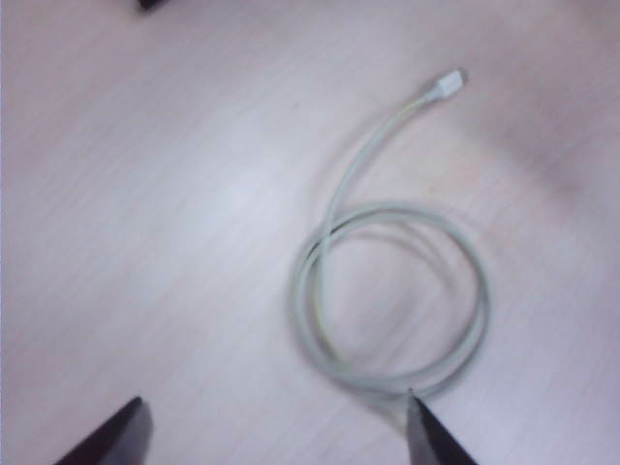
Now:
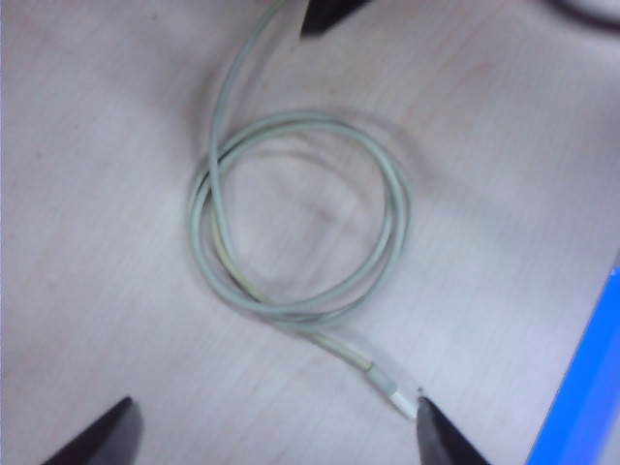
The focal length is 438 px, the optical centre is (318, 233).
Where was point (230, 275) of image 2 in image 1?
[319, 338]
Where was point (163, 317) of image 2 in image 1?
[255, 366]
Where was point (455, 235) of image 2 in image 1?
[530, 339]
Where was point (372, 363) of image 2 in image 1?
hidden
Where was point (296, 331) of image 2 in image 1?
[371, 404]
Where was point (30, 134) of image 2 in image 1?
[175, 184]
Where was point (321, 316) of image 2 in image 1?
[396, 397]
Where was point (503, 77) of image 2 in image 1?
[588, 199]
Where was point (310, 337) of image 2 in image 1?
[383, 412]
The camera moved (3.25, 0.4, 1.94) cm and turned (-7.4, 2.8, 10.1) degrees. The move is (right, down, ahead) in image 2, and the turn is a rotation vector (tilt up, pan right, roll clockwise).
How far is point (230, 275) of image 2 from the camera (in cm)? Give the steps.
Same point in image 1: (319, 338)
Lens distortion: small
Corrected for the turn = (319, 338) rotated by (7.4, -2.8, -10.1) degrees = (311, 280)
Disparity in x = 311 - 230 = 81 px
Pixels from centre = 311 - 318 = -7 px
Depth = (focal length * move right - pixels from centre * move ahead) / disparity = (438 * 3.25 - (-7) * 1.94) / 81 = (1423.5 - (-13.58)) / 81 = 1437.08 / 81 = 17.7 cm
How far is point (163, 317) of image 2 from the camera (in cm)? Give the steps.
Same point in image 1: (255, 366)
Lens distortion: small
Corrected for the turn = (255, 366) rotated by (7.4, -2.8, -10.1) degrees = (254, 318)
Disparity in x = 254 - 163 = 91 px
Pixels from centre = 254 - 318 = -64 px
Depth = (focal length * move right - pixels from centre * move ahead) / disparity = (438 * 3.25 - (-64) * 1.94) / 91 = (1423.5 - (-124.16)) / 91 = 1547.66 / 91 = 17.0 cm
